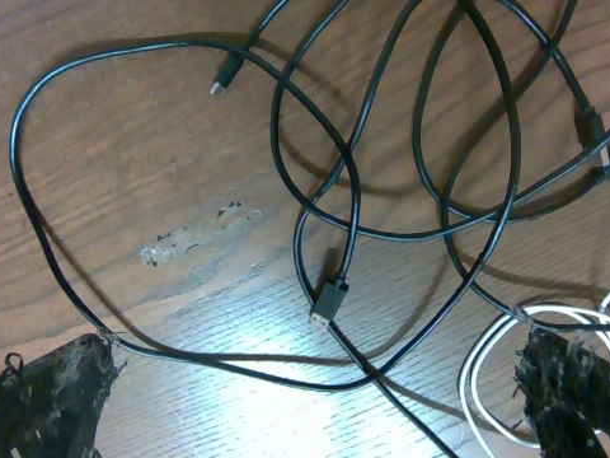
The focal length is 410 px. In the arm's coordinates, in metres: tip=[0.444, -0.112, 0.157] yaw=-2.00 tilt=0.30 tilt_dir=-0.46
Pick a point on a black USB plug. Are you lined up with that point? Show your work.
Black USB plug: pixel (333, 290)
Going straight down, the gripper lands at: (304, 249)
Gap right in the image ≈ 0.018 m
Gap up in the image ≈ -0.025 m
Image right, in the arm's axes = (cos(yaw), sin(yaw)) = (cos(-2.00), sin(-2.00)) = (-0.416, -0.909)
Image up, in the arm's axes = (-sin(yaw), cos(yaw)) = (0.909, -0.416)
Move = gap right * image right + gap up * image up = 0.018 * (-0.416, -0.909) + (-0.025) * (0.909, -0.416) = (-0.030, -0.006) m
New position = tip + move = (0.444, -0.112) + (-0.030, -0.006) = (0.414, -0.118) m
Distance to move = sqrt((-0.030)^2 + (-0.006)^2) = 0.031 m
Lined up (within 0.02 m)? 0.031 >= 0.02, so no
